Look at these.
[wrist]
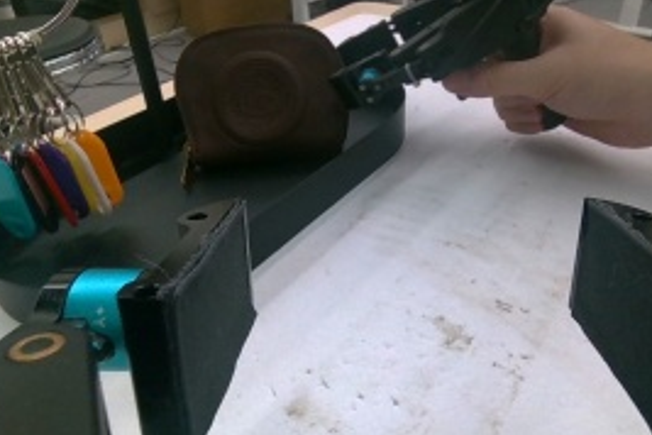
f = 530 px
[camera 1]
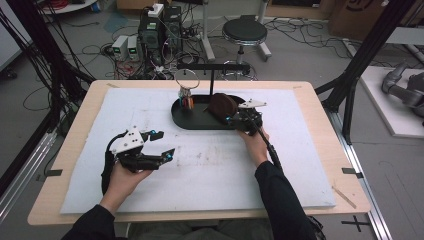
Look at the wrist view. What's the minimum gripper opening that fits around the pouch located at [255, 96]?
96 mm

